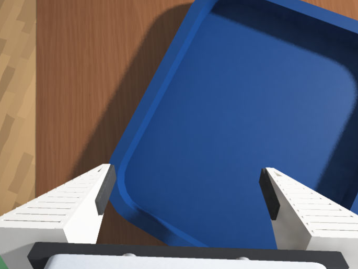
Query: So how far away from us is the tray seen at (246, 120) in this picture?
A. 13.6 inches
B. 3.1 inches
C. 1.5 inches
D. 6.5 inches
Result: D. 6.5 inches
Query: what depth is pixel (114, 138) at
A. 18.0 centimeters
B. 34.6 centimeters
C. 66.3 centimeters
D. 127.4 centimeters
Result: A. 18.0 centimeters
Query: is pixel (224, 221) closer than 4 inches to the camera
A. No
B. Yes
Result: A. No
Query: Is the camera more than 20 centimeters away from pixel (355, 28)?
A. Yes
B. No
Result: B. No
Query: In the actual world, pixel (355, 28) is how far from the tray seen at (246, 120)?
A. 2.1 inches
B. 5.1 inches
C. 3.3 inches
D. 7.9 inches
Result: C. 3.3 inches
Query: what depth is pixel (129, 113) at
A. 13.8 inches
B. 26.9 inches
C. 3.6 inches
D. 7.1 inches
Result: D. 7.1 inches
